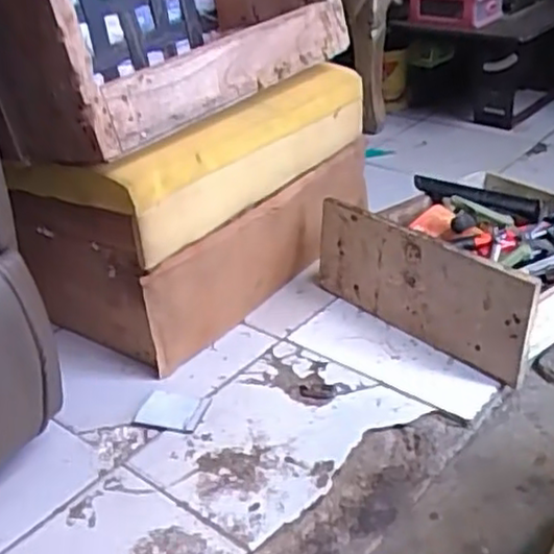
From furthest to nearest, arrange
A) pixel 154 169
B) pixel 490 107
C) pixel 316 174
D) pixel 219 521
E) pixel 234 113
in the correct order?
1. pixel 490 107
2. pixel 316 174
3. pixel 234 113
4. pixel 154 169
5. pixel 219 521

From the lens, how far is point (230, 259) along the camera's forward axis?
1032 millimetres

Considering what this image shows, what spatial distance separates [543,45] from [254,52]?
1.109m

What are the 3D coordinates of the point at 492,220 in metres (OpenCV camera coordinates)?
(0.332, -0.087, 1.116)

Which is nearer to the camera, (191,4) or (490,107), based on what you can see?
(191,4)

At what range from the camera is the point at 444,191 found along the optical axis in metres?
1.193

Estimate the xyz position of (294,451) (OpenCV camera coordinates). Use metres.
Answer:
(0.021, 0.205, 0.872)

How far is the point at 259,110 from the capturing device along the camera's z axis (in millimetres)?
1033

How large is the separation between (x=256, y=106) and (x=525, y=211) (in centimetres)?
46.5

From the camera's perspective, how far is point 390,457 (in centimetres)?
86.6

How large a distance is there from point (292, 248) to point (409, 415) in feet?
1.134

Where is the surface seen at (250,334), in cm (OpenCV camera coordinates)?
(-3.8, 8.3, 107.5)

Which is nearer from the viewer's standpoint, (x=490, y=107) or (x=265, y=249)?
(x=265, y=249)

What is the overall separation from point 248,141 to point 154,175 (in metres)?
0.182

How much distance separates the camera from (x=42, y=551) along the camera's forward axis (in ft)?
2.555

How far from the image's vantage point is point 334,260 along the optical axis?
111.0 centimetres

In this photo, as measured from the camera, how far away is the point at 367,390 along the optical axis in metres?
0.953

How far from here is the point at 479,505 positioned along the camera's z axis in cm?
79.2

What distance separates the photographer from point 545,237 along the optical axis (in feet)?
3.650

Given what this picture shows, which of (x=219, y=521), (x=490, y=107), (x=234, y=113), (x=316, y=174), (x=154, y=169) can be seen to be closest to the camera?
(x=219, y=521)

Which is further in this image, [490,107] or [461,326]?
[490,107]

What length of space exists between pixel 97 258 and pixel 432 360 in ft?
1.542

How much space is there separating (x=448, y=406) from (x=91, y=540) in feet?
1.458
